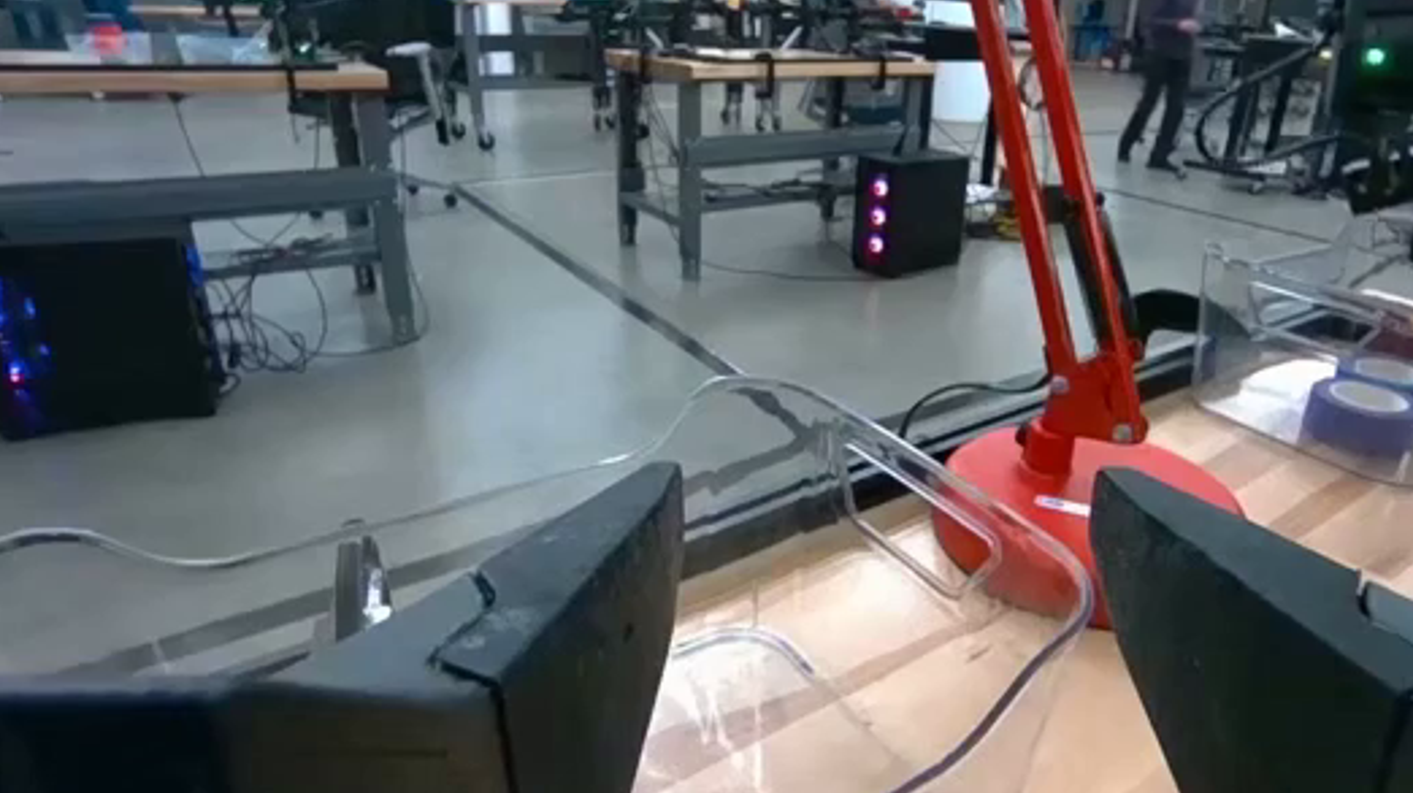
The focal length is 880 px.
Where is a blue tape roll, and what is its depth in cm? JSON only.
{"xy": [1365, 418], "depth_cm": 52.1}
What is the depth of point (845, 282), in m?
3.570
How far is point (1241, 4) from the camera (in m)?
4.553
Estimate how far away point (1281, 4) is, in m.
4.448
